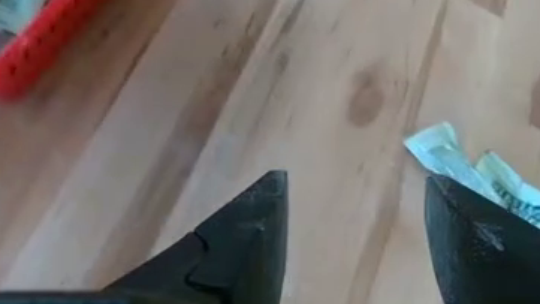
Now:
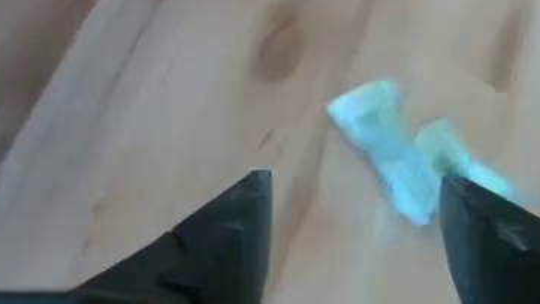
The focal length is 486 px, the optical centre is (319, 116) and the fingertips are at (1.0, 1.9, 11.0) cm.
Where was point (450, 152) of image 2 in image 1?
[504, 176]
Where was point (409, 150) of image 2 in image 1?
[471, 176]
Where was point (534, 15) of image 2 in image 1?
out of view
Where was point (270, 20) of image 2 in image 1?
[355, 83]
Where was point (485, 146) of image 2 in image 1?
[532, 172]
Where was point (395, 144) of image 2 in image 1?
[460, 171]
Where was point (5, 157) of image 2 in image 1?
[189, 176]
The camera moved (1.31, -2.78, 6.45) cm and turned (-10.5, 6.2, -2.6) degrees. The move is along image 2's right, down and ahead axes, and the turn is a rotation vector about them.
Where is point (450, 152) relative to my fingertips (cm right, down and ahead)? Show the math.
Same point in image 1: (504, 176)
Lens distortion: small
Without the rotation = (504, 176) rotated by (10.5, -6.2, 2.6) degrees = (444, 93)
Shift in y = 93 − 152 = -59 px
Pixels from centre = 93 − 116 = -23 px
Depth = (focal length × move down − pixels from centre × move ahead) ÷ shift = (486 × (-2.78) − (-23) × 6.45) ÷ (-59) = (-1351.08 − (-148.35)) ÷ (-59) = -1202.73 ÷ (-59) = 20.4 cm
Right of the camera = (x − centre x) × depth ÷ focal length = (450 − 319) × 20.4 ÷ 486 = 5.5 cm
Down from the camera = (y − centre y) × depth ÷ focal length = (152 − 116) × 20.4 ÷ 486 = 1.5 cm
From the fingertips = (right, down, depth) − fingertips = (5.5, 1.5, 20.4) − (1.0, 1.9, 11.0) = (4.5, -0.4, 9.4) cm
Would closing now pinch that exact spot? no
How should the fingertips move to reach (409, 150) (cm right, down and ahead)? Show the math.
Same point in image 1: (471, 176)
Lens distortion: small
Without the rotation = (471, 176) rotated by (10.5, -6.2, 2.6) degrees = (413, 92)
Shift in y = 92 − 150 = -58 px
Pixels from centre = 92 − 116 = -24 px
Depth = (focal length × move down − pixels from centre × move ahead) ÷ shift = (486 × (-2.78) − (-24) × 6.45) ÷ (-58) = (-1351.08 − (-154.8)) ÷ (-58) = -1196.28 ÷ (-58) = 20.6 cm
Right of the camera = (x − centre x) × depth ÷ focal length = (409 − 319) × 20.6 ÷ 486 = 3.8 cm
Down from the camera = (y − centre y) × depth ÷ focal length = (150 − 116) × 20.6 ÷ 486 = 1.4 cm
From the fingertips = (right, down, depth) − fingertips = (3.8, 1.4, 20.6) − (1.0, 1.9, 11.0) = (2.8, -0.5, 9.6) cm
Would closing now pinch that exact spot? no
